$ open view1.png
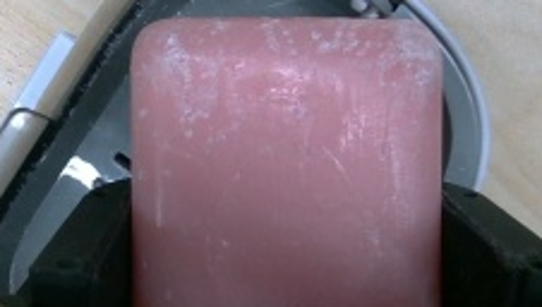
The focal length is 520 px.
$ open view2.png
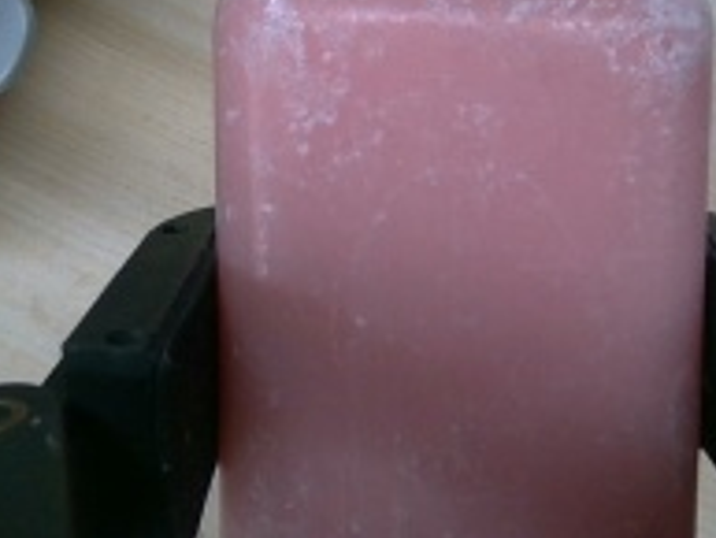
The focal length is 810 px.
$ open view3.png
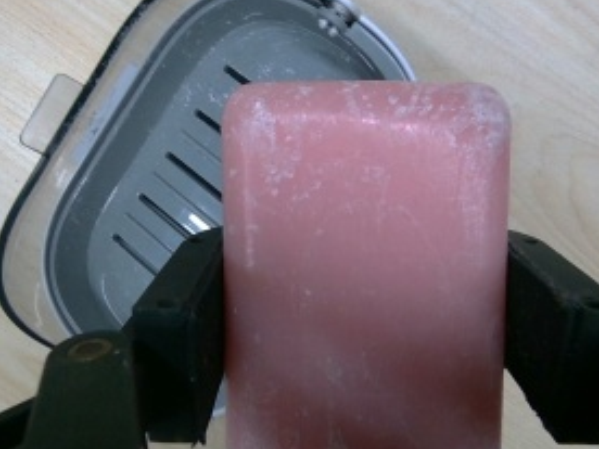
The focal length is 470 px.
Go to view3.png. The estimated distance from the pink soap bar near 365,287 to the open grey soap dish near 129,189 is 101 mm.
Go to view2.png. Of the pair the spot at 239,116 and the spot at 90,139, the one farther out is the spot at 90,139.
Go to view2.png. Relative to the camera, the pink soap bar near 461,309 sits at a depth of 81 mm.
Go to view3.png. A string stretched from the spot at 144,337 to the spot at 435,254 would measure 48 mm.
